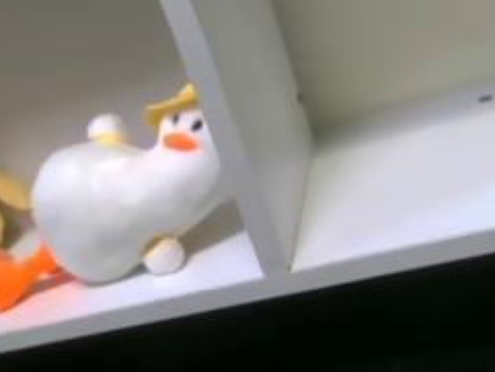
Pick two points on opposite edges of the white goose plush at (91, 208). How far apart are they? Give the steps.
Real span ≈ 7.6 cm
Edges: (70, 146), (116, 278)
Apparent span = √((116 − 70)² + (278 − 146)²) = 140 px
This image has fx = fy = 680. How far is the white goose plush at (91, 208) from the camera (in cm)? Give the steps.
Distance from the camera = focal length × real span / apparent span = 680 × 7.6 / 140 = 36.9 cm
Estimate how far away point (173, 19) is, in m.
0.264
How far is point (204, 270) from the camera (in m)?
0.347
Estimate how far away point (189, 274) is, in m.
0.349
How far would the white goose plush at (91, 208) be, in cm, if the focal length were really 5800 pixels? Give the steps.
Distance from the camera = focal length × real span / apparent span = 5800 × 7.6 / 140 = 314.9 cm
